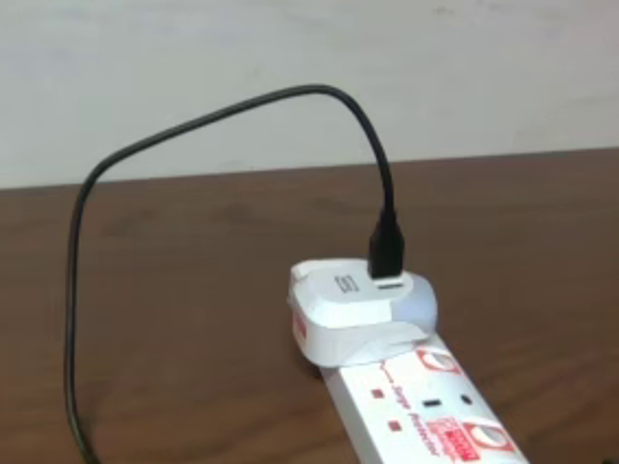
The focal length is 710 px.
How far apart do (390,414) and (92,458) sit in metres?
0.138

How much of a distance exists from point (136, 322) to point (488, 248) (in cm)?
25.2

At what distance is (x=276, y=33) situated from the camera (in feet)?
1.930

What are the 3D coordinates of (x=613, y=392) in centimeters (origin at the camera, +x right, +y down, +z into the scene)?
(15.5, 8.3, 38.4)

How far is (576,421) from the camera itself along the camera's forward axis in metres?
0.361

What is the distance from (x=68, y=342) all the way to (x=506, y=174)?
1.354ft

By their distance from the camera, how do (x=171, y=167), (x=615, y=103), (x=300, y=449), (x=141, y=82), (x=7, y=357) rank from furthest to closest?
1. (x=615, y=103)
2. (x=171, y=167)
3. (x=141, y=82)
4. (x=7, y=357)
5. (x=300, y=449)

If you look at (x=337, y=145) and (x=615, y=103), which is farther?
(x=615, y=103)

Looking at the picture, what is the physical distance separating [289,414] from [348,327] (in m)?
0.053

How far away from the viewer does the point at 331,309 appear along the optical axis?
1.141 feet

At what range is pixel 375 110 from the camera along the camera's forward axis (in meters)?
0.640

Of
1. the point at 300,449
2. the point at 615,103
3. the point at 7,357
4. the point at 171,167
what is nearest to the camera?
the point at 300,449

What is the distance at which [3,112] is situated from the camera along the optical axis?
0.553 meters

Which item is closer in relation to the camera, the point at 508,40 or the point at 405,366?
the point at 405,366

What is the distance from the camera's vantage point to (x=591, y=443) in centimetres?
34.9

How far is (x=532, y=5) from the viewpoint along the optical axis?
2.084ft

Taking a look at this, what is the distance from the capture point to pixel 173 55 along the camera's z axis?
0.572 meters

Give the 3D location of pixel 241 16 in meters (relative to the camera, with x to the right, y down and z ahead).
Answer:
(-0.056, -0.171, 0.574)

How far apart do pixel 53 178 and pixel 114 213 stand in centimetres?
8.5

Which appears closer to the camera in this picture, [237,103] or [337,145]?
[237,103]

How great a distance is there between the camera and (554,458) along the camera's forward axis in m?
0.339

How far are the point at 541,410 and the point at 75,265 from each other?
0.287 meters

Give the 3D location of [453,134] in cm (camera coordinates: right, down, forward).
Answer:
(12.7, -8.7, 67.0)
